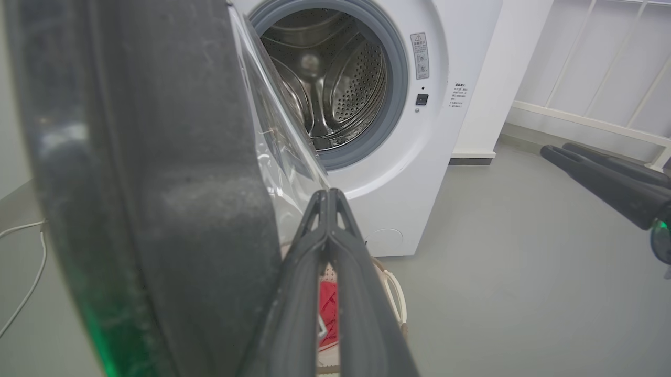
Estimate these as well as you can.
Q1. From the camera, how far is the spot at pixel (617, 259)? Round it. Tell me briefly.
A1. The range from the camera to the spot at pixel (617, 259) is 81 centimetres.

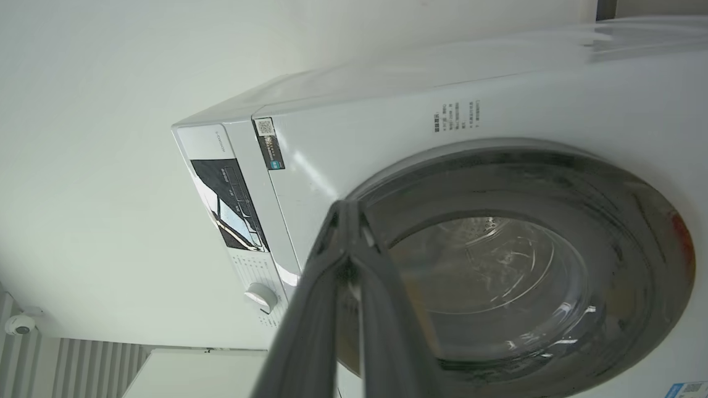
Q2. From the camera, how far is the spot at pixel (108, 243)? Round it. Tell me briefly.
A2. The range from the camera to the spot at pixel (108, 243) is 130 centimetres.

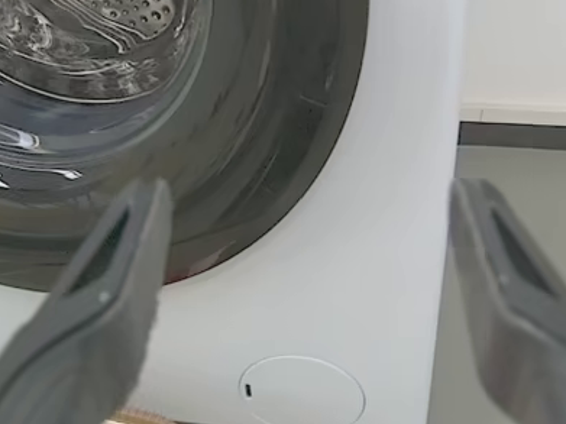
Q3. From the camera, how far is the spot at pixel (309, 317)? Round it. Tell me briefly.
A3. The range from the camera to the spot at pixel (309, 317) is 59 centimetres.

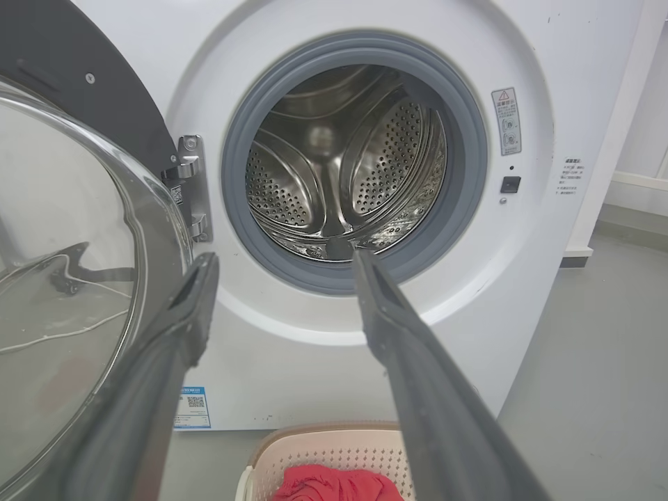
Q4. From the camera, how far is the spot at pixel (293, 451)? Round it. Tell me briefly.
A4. The range from the camera to the spot at pixel (293, 451) is 50 centimetres.

